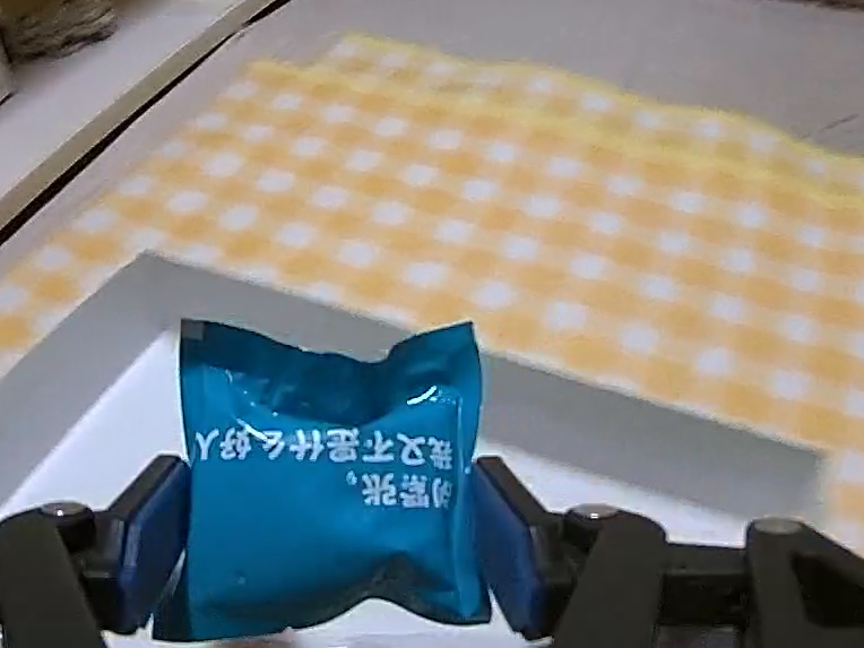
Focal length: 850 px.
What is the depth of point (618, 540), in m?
0.09
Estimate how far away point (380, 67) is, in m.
0.60
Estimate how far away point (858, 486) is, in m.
0.31
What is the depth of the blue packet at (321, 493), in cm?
14.0
